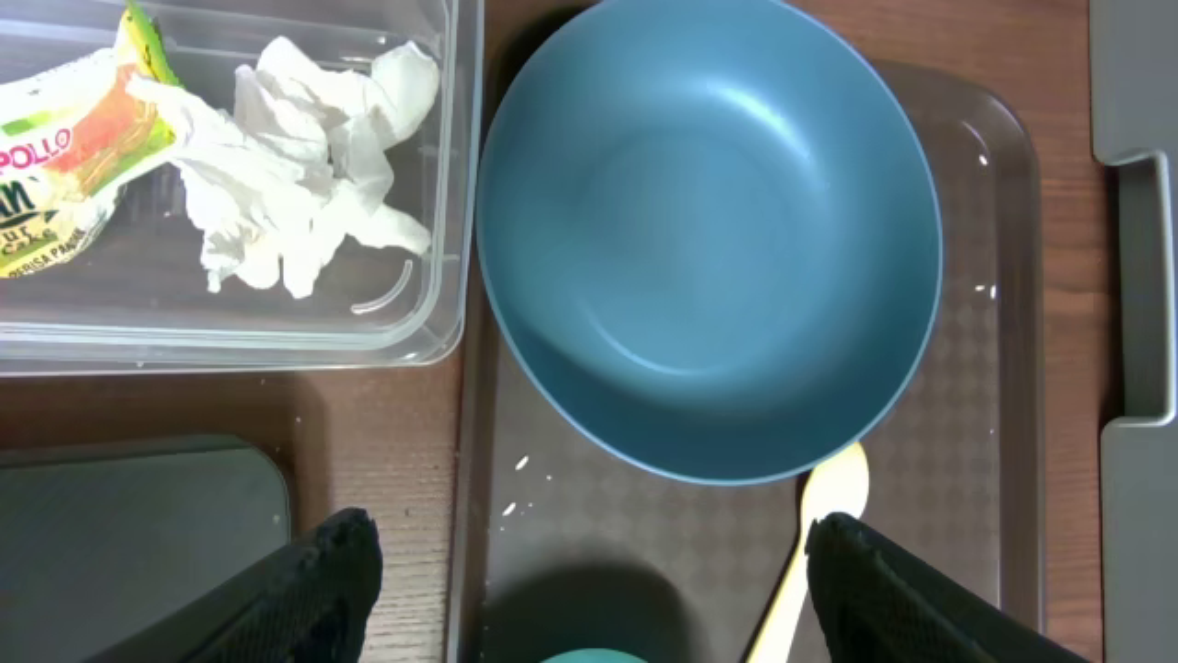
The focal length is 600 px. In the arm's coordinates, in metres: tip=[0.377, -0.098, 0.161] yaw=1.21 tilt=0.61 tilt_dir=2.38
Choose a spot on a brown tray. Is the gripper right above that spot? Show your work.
Brown tray: at (619, 558)
Spot straight below the gripper: (486, 449)
Error right in the image ≈ 0.059 m
Error up in the image ≈ -0.049 m
Image right, in the arm's axes = (cos(yaw), sin(yaw)) = (cos(1.21), sin(1.21)) = (0.353, 0.936)
Image up, in the arm's axes = (-sin(yaw), cos(yaw)) = (-0.936, 0.353)
Move = error right · image right + error up · image up = 0.059 · (0.353, 0.936) + (-0.049) · (-0.936, 0.353) = (0.067, 0.038) m
New position = tip + move = (0.377, -0.098) + (0.067, 0.038) = (0.444, -0.060) m
Distance to move = √(0.067² + 0.038²) = 0.077 m
Lined up (within 0.02 m)? 0.077 ≥ 0.02, so no
